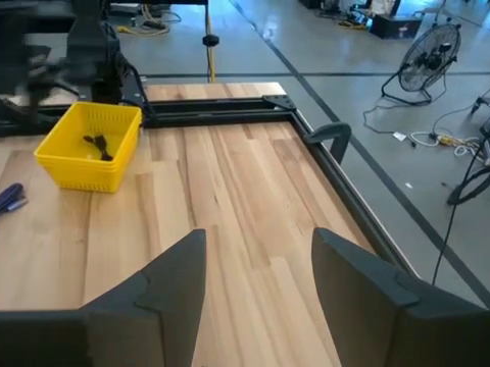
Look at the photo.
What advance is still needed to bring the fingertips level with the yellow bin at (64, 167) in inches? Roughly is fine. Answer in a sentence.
The gripper's remaining advance to be level with the yellow bin is 13 inches.
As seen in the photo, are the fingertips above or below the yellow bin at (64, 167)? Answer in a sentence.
In the photo, the fingertips are below the yellow bin at (64, 167).
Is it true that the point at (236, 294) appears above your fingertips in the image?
No.
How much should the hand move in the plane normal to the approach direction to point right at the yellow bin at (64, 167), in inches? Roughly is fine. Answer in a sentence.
Aligning the claw with the yellow bin at (64, 167) in the tool frame takes 10 inches to the left and 3 inches down.
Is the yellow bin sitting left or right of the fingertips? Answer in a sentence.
In this image, the yellow bin sits on the gripper's left.
